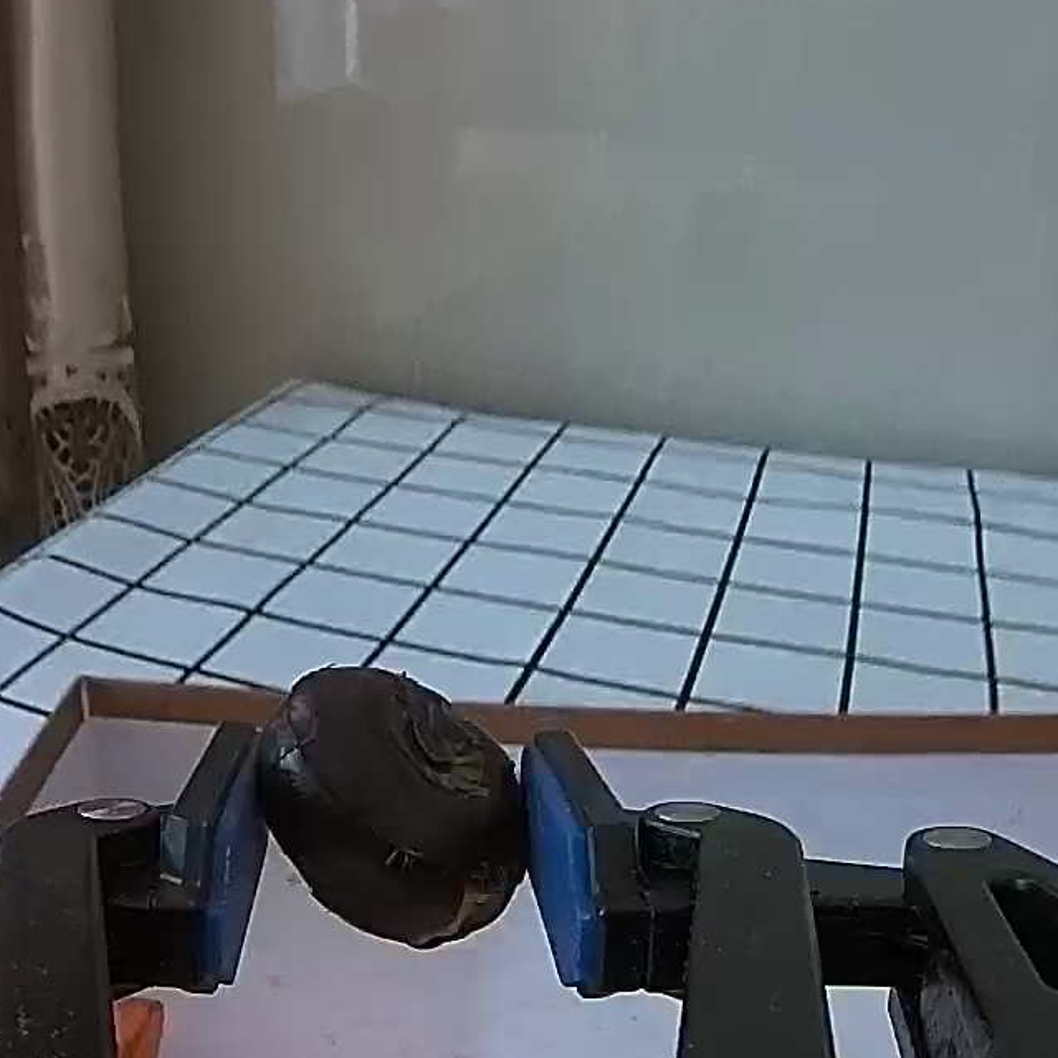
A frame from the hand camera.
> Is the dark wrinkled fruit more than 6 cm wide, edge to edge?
No
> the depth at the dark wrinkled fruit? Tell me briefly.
Roughly 13.0 cm from the viewpoint.
